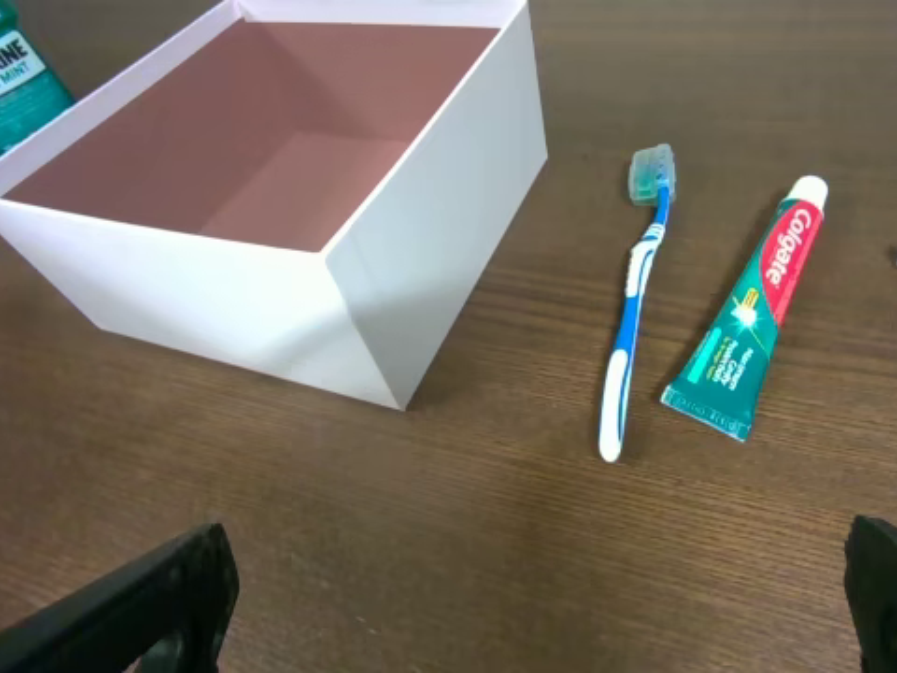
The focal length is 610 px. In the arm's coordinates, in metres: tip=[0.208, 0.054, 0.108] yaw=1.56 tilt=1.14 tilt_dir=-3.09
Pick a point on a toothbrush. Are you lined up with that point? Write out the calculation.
Toothbrush: pixel (653, 165)
Where the gripper would land, going straight down: below the image
Offset right in the image ≈ 0.053 m
Offset up in the image ≈ 0.248 m
Image right, in the arm's axes = (cos(yaw), sin(yaw)) = (cos(1.56), sin(1.56)) = (0.011, 1.000)
Image up, in the arm's axes = (-sin(yaw), cos(yaw)) = (-1.000, 0.011)
Move = offset right * image right + offset up * image up = 0.053 * (0.011, 1.000) + 0.248 * (-1.000, 0.011) = (-0.247, 0.056) m
Target = tip + move = (0.208, 0.054) + (-0.247, 0.056) = (-0.039, 0.110) m
Length of the move = sqrt((-0.247)^2 + 0.056^2) = 0.253 m
Lined up (within 0.02 m)? 0.253 >= 0.02, so no
